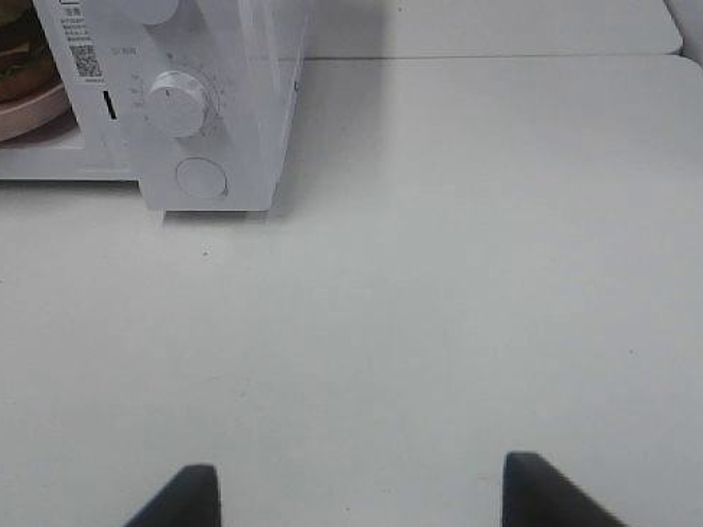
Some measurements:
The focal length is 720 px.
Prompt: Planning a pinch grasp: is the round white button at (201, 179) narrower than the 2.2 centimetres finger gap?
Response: Nope.

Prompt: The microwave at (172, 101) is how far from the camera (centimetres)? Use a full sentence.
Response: The distance between the lens and the microwave at (172, 101) is 43.3 centimetres.

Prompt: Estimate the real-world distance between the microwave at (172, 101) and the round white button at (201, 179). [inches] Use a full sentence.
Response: The vector from the microwave at (172, 101) to the round white button at (201, 179) has a length of 2.8 inches.

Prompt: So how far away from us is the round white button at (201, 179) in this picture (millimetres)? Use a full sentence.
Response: In camera coordinates, the round white button at (201, 179) has a depth of 494 millimetres.

